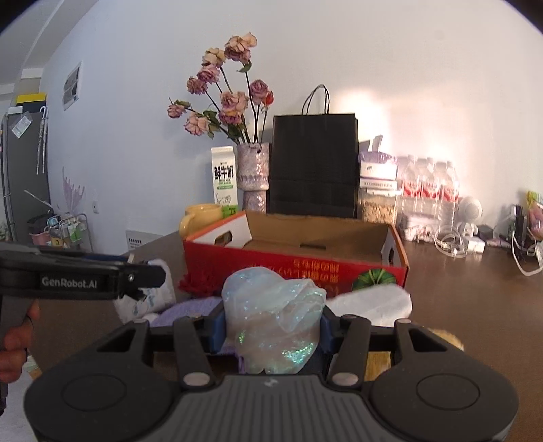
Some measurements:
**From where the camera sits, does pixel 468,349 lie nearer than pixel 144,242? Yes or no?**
Yes

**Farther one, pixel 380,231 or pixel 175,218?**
That would be pixel 175,218.

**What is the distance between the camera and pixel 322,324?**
Maybe 0.108 m.

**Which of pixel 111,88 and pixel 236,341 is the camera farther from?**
Pixel 111,88, by depth.

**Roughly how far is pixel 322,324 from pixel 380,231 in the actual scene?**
approx 0.427 m

